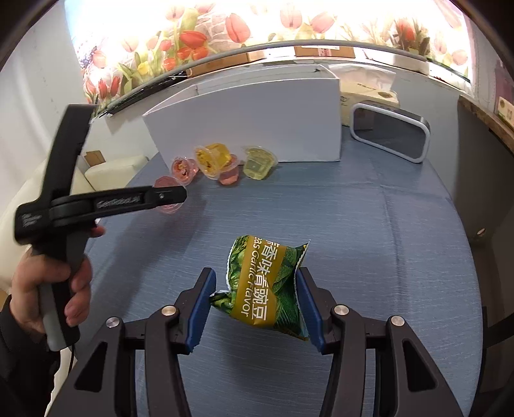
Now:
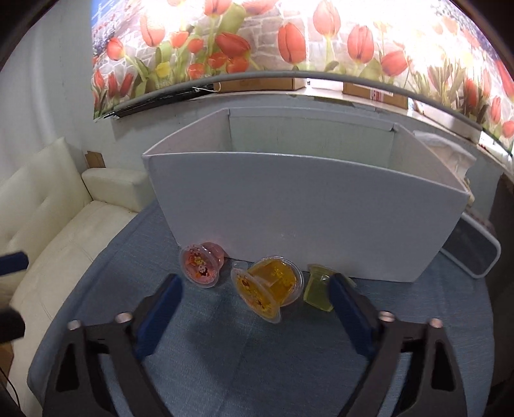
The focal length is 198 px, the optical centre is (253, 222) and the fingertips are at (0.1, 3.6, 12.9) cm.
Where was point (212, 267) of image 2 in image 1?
[189, 168]
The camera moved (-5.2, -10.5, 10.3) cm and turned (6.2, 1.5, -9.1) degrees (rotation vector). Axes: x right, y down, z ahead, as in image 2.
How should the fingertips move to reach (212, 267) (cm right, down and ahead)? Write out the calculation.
Same point in image 1: (189, 168)
Lens distortion: too large to triangulate
Depth ≈ 17.0 cm
Right of the camera ≈ -3.7 cm
Down from the camera ≈ 4.1 cm
From the fingertips = (right, down, depth) - fingertips = (-3.7, 4.1, 17.0) - (0.1, 3.6, 12.9) = (-3.8, 0.5, 4.1) cm
Between the fingers? no
